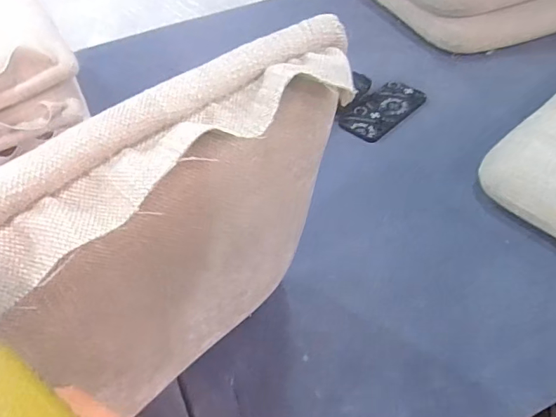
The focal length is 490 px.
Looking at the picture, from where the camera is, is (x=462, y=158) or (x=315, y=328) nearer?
(x=315, y=328)

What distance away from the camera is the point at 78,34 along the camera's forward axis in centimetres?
150.2

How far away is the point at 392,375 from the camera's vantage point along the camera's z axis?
543 millimetres

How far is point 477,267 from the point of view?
638mm

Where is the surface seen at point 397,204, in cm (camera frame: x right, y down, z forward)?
(17.2, -0.6, 70.0)

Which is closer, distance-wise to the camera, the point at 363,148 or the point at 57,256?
the point at 57,256

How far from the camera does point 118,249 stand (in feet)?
0.817

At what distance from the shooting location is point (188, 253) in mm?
314

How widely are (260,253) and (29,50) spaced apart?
49.8 centimetres

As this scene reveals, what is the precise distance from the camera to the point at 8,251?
211 millimetres

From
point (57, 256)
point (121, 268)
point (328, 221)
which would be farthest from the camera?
point (328, 221)

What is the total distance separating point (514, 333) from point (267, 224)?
367 mm

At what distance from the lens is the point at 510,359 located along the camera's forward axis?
54.8 cm

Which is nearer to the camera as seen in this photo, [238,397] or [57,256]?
[57,256]

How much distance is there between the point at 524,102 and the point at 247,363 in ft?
2.168

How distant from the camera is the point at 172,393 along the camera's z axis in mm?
528

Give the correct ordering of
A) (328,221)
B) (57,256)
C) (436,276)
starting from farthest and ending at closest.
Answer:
(328,221) → (436,276) → (57,256)

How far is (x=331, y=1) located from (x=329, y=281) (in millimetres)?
821

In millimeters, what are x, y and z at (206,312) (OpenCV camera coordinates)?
(-62, 91, 422)

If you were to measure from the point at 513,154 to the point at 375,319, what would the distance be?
326 millimetres

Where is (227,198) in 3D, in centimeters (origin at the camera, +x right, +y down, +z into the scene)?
(-3.1, -0.6, 29.8)

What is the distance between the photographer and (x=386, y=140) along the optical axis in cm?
81.0

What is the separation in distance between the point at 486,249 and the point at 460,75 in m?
0.431
